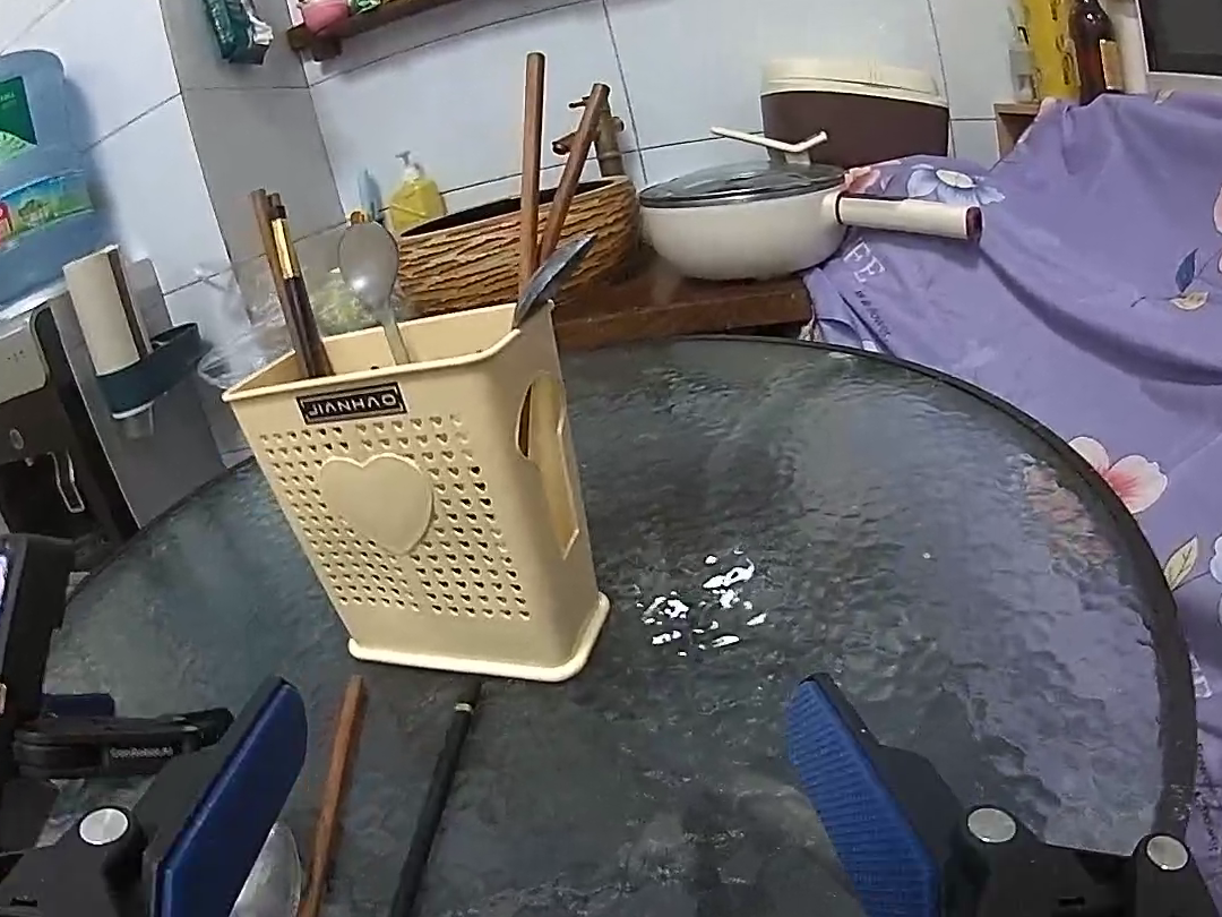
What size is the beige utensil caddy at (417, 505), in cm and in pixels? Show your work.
Real span ≈ 16.7 cm
Endpoints: (382, 333), (451, 670)
Span in pixels = sqrt((451 - 382)^2 + (670 - 333)^2) = 344 px
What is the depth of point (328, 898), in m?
0.227
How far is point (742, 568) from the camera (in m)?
0.352
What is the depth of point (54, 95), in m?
0.756
